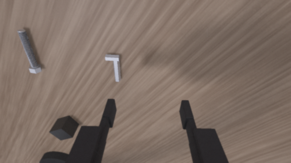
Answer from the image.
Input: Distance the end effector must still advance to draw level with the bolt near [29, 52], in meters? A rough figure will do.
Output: About 0.06 meters, forward only.
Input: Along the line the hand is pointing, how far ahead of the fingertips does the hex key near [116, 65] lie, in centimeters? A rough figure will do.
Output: Close to 6 centimeters.
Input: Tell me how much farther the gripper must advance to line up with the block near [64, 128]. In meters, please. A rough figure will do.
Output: 0.05 meters or so.
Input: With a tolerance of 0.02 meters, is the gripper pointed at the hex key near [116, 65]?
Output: No.
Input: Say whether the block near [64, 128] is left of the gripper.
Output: Yes.
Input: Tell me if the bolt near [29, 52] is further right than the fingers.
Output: No.
